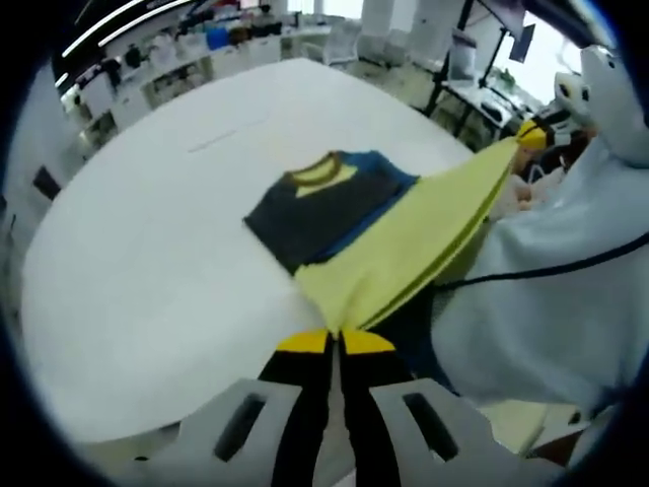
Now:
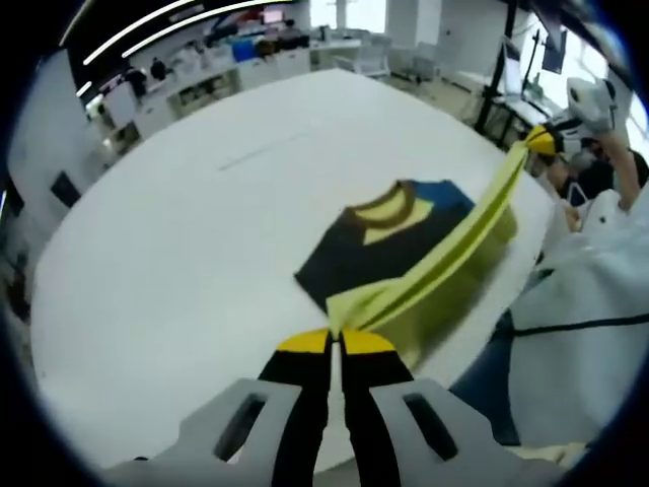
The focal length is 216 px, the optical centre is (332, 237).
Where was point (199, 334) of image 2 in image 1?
[175, 269]
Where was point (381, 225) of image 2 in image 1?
[312, 183]
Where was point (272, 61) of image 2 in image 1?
[244, 48]
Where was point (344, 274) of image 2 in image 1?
[279, 217]
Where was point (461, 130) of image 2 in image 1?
[404, 111]
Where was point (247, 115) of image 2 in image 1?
[216, 103]
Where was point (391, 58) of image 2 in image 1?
[362, 45]
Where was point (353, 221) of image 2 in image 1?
[289, 181]
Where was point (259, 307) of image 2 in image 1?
[219, 244]
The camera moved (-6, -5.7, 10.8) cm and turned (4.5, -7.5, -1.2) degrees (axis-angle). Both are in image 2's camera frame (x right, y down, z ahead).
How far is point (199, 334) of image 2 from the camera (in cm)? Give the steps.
Match in image 1: (175, 269)
Lens distortion: too large to triangulate
Depth ≈ 23.7 cm
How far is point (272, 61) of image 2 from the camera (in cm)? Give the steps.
Match in image 1: (244, 48)
Lens distortion: too large to triangulate
Depth ≈ 157.6 cm
